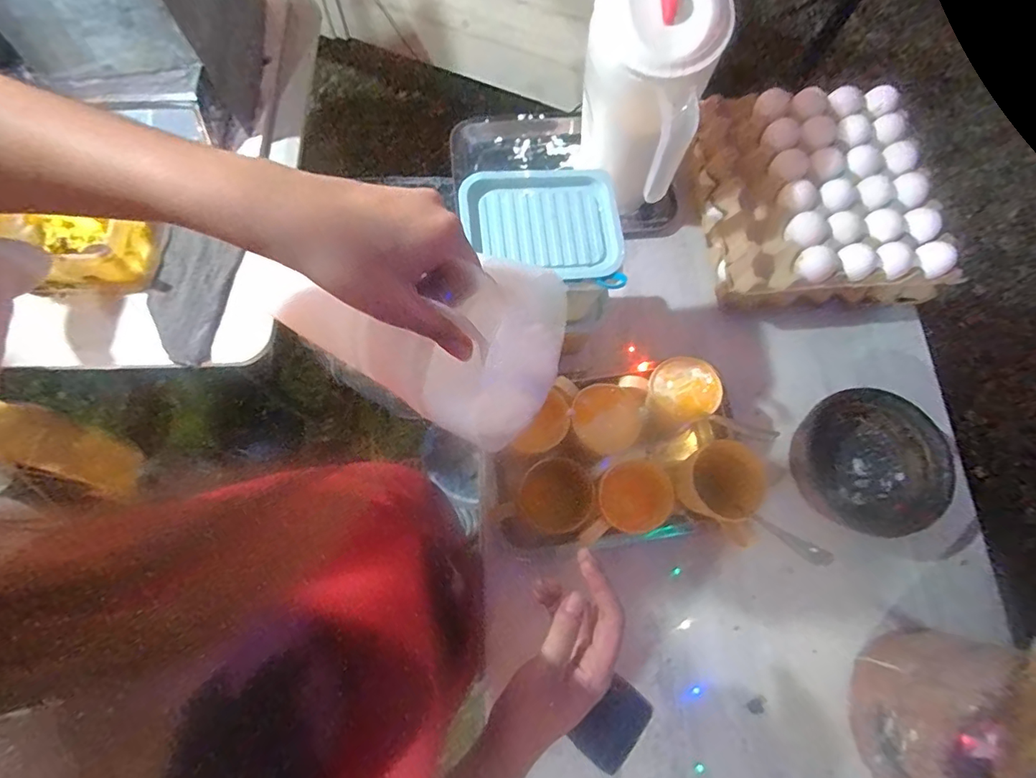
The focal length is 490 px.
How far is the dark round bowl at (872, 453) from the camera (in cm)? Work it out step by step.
Edges: (789, 462), (954, 462)
Real size: about 19.5 cm
Size in the image = 954 - 789 = 165 px
Depth = focal length * real size / size in the image = 490 * 19.5 / 165 = 57.9 cm
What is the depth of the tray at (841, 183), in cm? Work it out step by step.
Edges: (693, 200), (937, 200)
Real size: about 33.1 cm
Size in the image = 937 - 693 = 244 px
Depth = focal length * real size / size in the image = 490 * 33.1 / 244 = 66.5 cm
